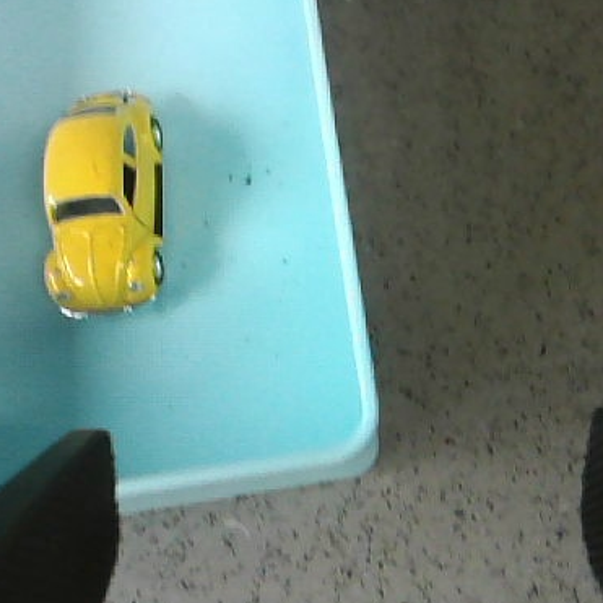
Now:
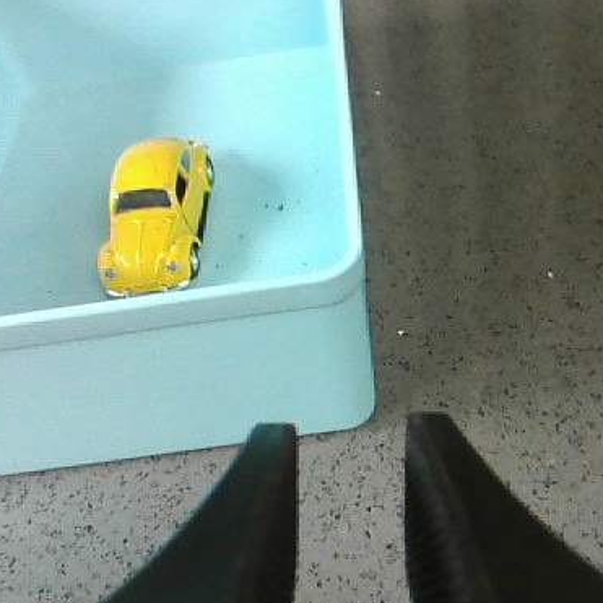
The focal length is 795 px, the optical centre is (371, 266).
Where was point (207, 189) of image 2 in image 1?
[157, 160]
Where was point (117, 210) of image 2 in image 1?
[57, 218]
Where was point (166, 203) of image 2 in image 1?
[115, 210]
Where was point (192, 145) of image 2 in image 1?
[131, 104]
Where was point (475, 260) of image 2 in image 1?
[476, 251]
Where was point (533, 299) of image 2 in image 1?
[543, 306]
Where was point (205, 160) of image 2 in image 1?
[150, 122]
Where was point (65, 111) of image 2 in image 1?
out of view
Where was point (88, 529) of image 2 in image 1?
hidden
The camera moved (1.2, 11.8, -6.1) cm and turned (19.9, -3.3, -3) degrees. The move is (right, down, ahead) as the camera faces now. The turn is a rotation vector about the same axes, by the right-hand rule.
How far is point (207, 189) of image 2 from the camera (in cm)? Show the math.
Match in image 1: (157, 160)
Lens distortion: small
Without the rotation = (157, 160) rotated by (-19.9, 3.3, 3) degrees = (202, 429)
Shift in y = 429 - 189 = 240 px
Pixels from centre = 429 - 266 = 163 px
Depth = (focal length · move down - pixels from centre · move ahead) / shift = (795 · 11.8 - 163 · (-6.1)) / 240 = (9381 - (-994.3)) / 240 = 10375.3 / 240 = 43.2 cm
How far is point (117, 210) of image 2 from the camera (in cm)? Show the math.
Match in image 1: (57, 218)
Lens distortion: small
Without the rotation = (57, 218) rotated by (-19.9, 3.3, 3) degrees = (94, 483)
Shift in y = 483 - 210 = 273 px
Pixels from centre = 483 - 266 = 217 px
Depth = (focal length · move down - pixels from centre · move ahead) / shift = (795 · 11.8 - 217 · (-6.1)) / 273 = (9381 - (-1323.7)) / 273 = 10704.7 / 273 = 39.2 cm
